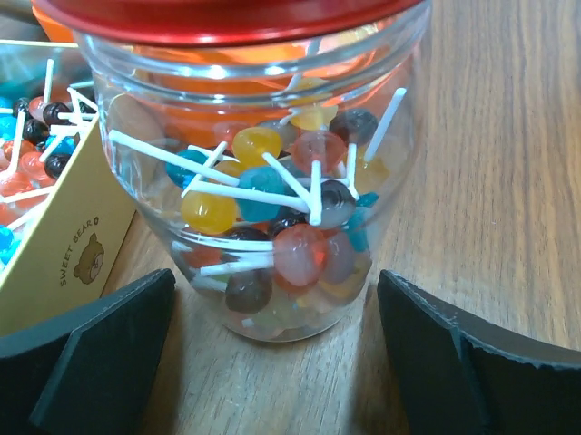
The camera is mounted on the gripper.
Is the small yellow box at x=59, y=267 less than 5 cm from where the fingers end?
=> No.
